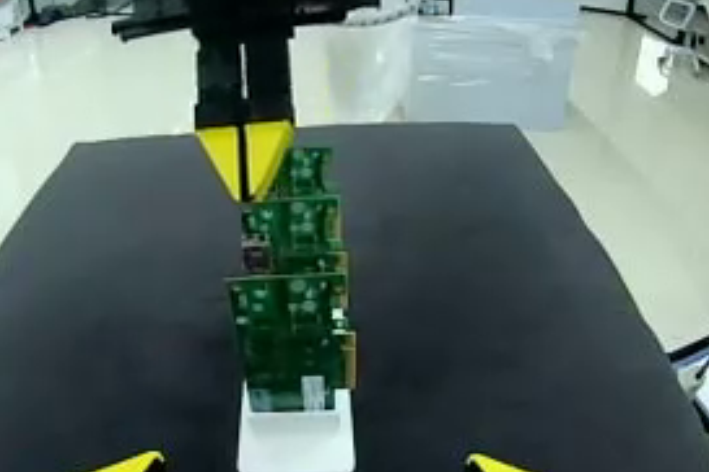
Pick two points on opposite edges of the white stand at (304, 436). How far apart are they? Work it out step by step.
Real span ≈ 7.9 cm
Edge pixels: (240, 435), (352, 438)
Span in pixels = √((352 − 240)² + (438 − 435)²) = 112 px
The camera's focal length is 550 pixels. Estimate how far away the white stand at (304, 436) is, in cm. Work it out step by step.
Depth = focal length × real span / span in pixels = 550 × 7.9 / 112 = 38.8 cm
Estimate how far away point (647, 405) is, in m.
0.380
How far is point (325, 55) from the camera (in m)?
3.406
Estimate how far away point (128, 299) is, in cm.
49.9
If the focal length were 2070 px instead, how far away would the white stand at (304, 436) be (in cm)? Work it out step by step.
Depth = focal length × real span / span in pixels = 2070 × 7.9 / 112 = 146.0 cm
